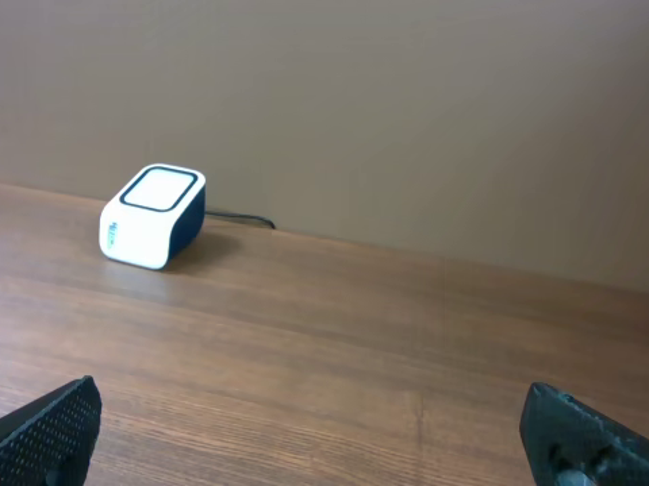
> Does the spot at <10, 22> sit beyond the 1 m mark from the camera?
no
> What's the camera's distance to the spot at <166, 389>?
0.336 m
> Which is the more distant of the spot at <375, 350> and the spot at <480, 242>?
the spot at <480, 242>
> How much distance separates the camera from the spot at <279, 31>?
0.532 m
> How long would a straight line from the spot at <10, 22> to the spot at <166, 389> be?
0.554 m
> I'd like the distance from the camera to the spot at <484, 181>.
0.579 m
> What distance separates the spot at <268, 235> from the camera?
0.614 m
